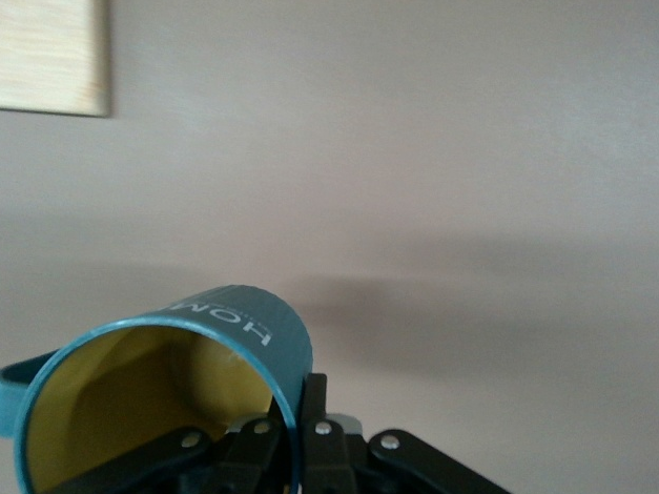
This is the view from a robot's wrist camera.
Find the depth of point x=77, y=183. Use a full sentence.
Point x=77, y=183 has a depth from the camera of 33.8 cm.

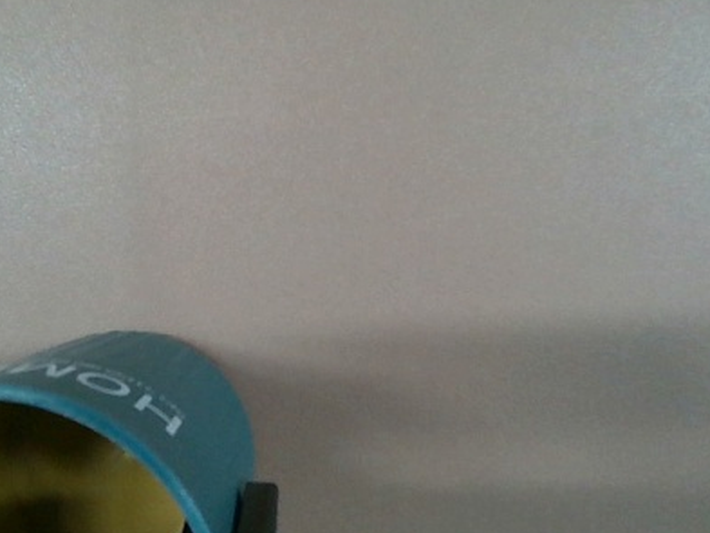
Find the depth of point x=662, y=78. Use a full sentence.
Point x=662, y=78 has a depth from the camera of 21.0 cm.

